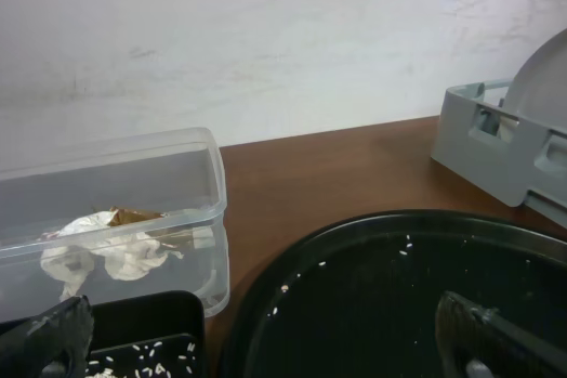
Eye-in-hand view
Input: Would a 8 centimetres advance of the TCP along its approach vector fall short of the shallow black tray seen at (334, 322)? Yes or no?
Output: Yes.
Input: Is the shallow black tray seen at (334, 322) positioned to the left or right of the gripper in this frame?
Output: The answer is right.
